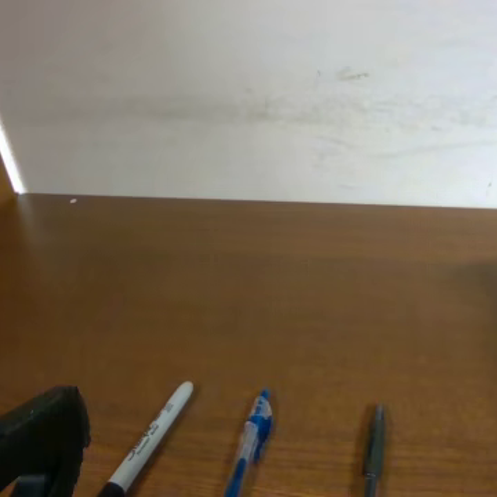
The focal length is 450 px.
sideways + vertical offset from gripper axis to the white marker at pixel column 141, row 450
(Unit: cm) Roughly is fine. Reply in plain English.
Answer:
To line the gripper up with the white marker at pixel column 141, row 450 in its own frame, it should move 10 cm to the left and 16 cm down.
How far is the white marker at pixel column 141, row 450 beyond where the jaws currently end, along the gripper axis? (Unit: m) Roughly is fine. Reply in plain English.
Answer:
Along the gripper's pointing direction, the white marker at pixel column 141, row 450 lies ahead of the fingertips by 0.12 m.
